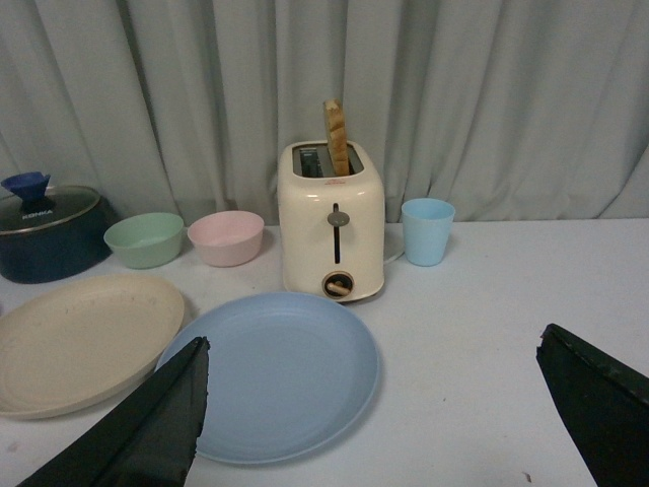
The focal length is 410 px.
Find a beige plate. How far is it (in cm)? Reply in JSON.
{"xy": [84, 340], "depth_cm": 47.6}
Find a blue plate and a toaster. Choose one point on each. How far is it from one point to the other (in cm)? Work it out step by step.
Blue plate: pixel (294, 357), depth ≈ 44.4 cm
Toaster: pixel (332, 215), depth ≈ 45.1 cm
Difference in the image plane ≈ 16.2 cm
Depth difference = 45.1 - 44.4 = 0.7 cm
Distance = sqrt(difference in the image plane^2 + depth difference^2) = sqrt(16.2^2 + 0.7^2) = 16.2 cm
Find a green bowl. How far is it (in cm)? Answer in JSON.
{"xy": [127, 237], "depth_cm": 65.8}
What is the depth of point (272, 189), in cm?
67.4
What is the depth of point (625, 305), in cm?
52.2
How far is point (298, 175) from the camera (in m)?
0.50
